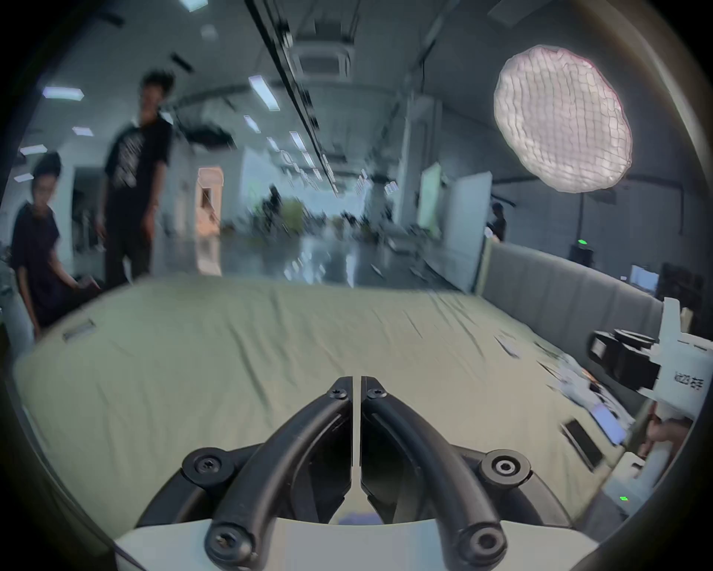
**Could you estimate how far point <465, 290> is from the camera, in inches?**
110.8

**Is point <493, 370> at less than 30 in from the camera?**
Yes

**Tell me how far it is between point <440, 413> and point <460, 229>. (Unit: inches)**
130.9

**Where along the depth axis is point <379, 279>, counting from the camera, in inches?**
125.9

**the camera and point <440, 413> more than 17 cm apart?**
Yes

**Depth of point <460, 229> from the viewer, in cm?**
308.8

